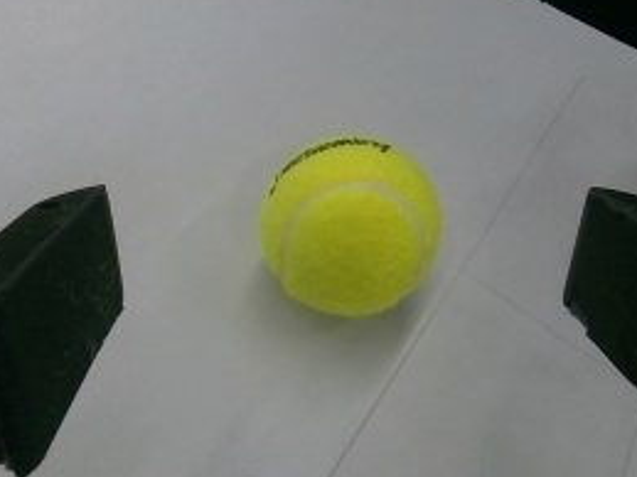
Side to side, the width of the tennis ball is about 6.3 cm.
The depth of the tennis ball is 17.0 cm.
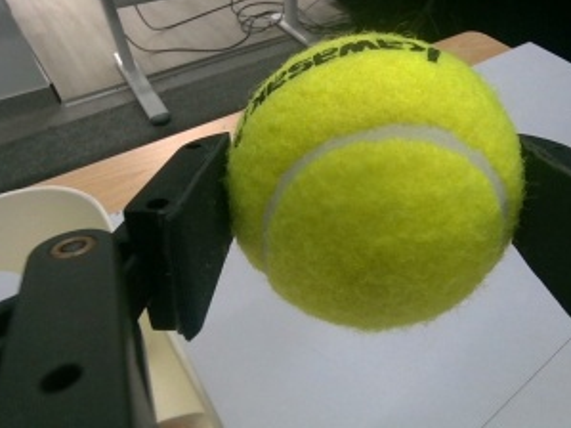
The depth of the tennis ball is 6.2 cm.
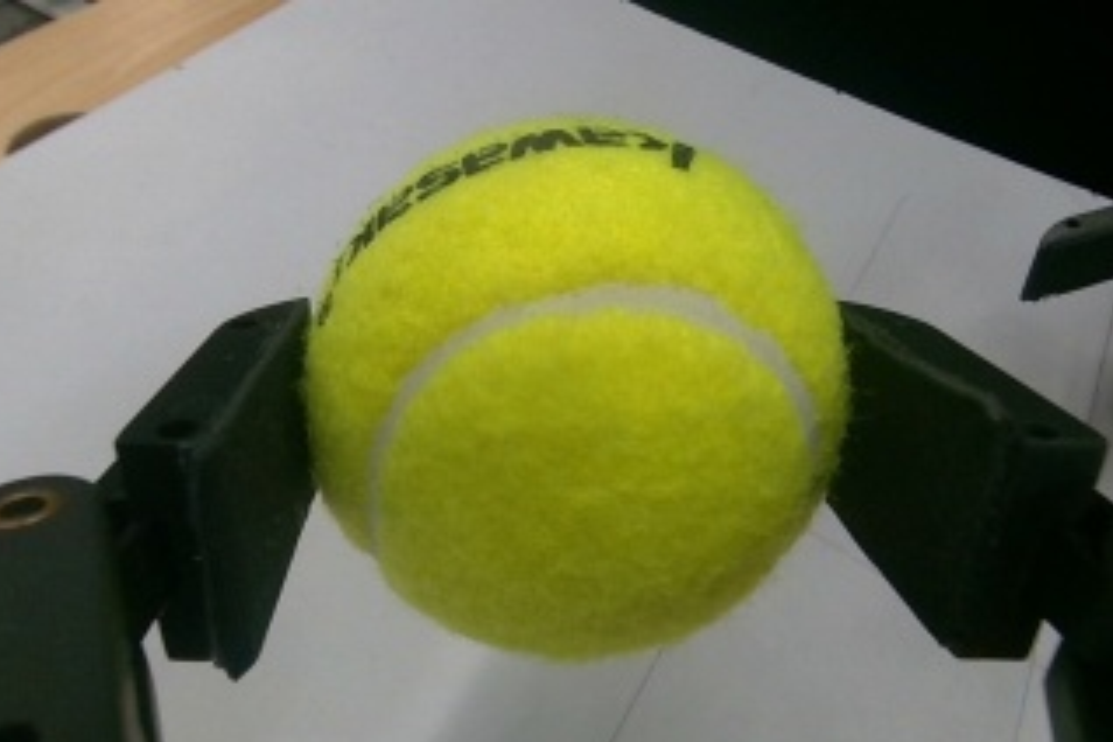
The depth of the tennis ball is 6.1 cm.
